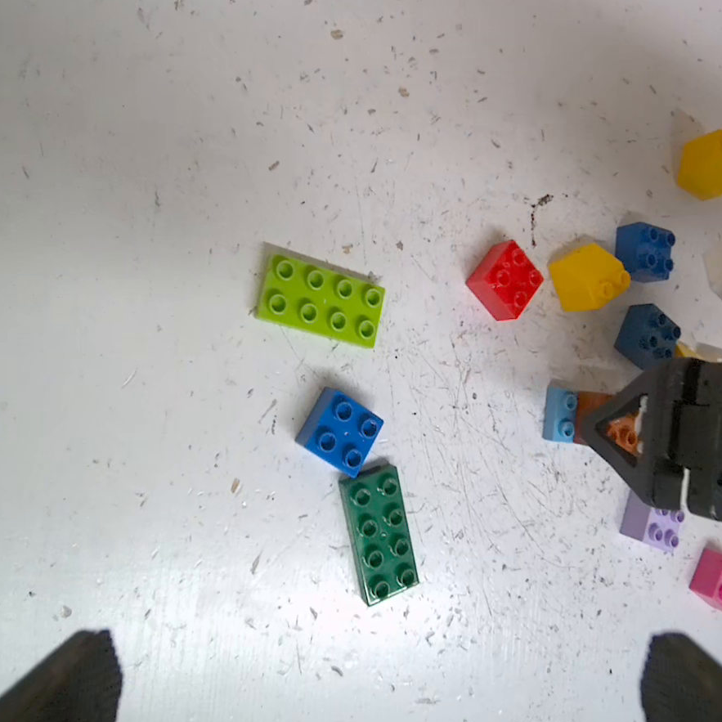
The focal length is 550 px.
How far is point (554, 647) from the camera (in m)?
0.351
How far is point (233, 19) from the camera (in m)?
0.270
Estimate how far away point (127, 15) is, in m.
0.251
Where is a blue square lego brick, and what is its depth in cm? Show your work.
Location: (343, 428)
Edges: (310, 413), (370, 449)
Size in pixels = √((370 - 310)² + (449 - 413)²) = 70 px
Actual size ≈ 3.5 cm
Distance = focal length × actual size / size in pixels = 550 × 3.5 / 70 = 27.5 cm
